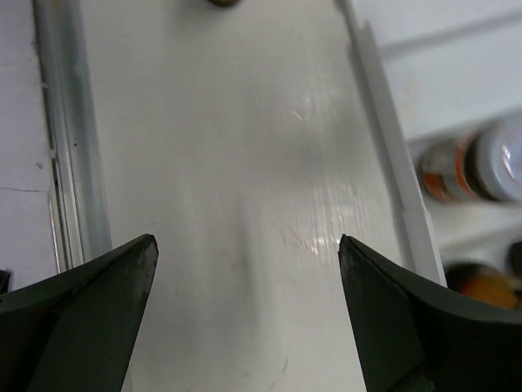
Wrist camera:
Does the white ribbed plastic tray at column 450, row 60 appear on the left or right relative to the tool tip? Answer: Right
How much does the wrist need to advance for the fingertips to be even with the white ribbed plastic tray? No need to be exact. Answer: 9 inches
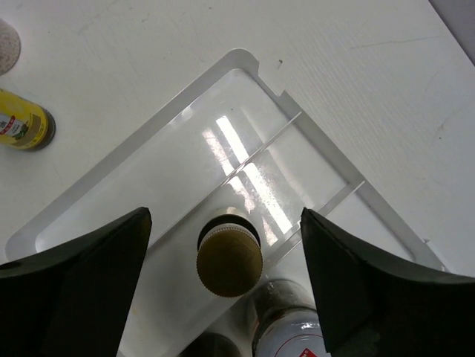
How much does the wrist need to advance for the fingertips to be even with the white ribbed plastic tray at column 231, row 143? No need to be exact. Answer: 5 inches
